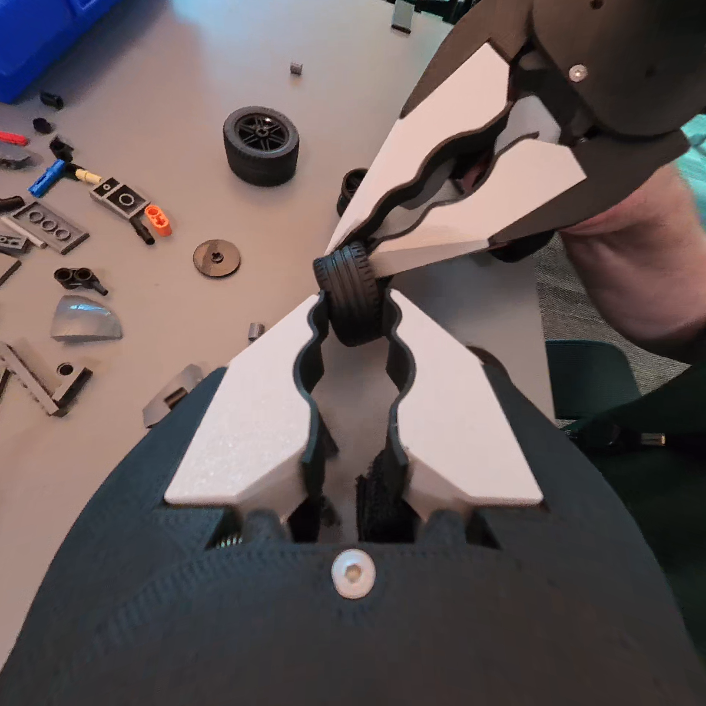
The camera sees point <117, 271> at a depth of 17.5 cm.
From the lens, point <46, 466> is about 14.4 cm away.
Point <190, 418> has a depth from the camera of 8.0 cm.
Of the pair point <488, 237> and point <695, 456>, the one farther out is point <695, 456>.
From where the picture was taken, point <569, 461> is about 7.0 cm away.
